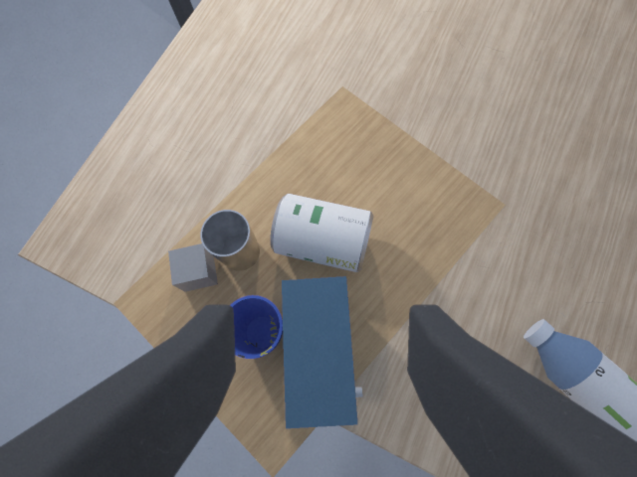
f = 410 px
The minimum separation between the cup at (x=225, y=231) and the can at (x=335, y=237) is 0.7 in.
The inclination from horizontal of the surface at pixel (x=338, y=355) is 0 deg.
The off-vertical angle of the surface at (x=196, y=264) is 90 deg.
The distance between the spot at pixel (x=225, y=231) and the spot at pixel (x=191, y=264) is 2.3 in.
